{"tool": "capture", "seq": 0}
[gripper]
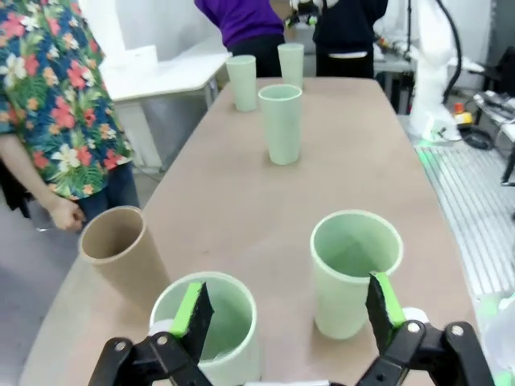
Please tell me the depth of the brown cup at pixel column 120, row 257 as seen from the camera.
Approx. 27.4 centimetres
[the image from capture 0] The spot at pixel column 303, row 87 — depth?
Approx. 101.6 centimetres
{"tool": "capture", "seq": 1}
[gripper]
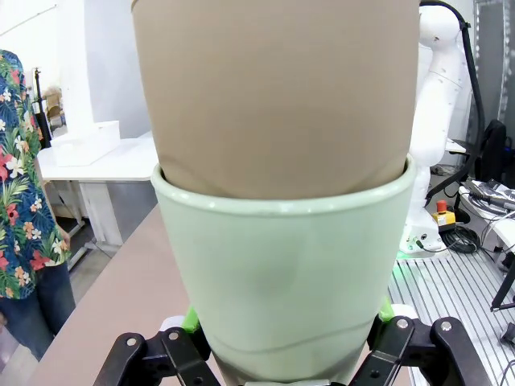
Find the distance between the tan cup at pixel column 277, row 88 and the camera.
Approx. 5.4 centimetres
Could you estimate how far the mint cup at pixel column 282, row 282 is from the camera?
Approx. 6.9 centimetres
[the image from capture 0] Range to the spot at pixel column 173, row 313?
Approx. 24.0 centimetres
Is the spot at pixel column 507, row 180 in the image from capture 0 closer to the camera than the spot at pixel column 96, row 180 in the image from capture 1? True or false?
True
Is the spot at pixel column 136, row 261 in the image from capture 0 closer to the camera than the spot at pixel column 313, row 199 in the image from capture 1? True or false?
False
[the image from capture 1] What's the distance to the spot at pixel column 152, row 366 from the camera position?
Approx. 8.6 centimetres
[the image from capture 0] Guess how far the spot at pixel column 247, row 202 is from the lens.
Approx. 56.3 centimetres
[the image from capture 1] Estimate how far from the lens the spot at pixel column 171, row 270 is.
Approx. 58.9 centimetres
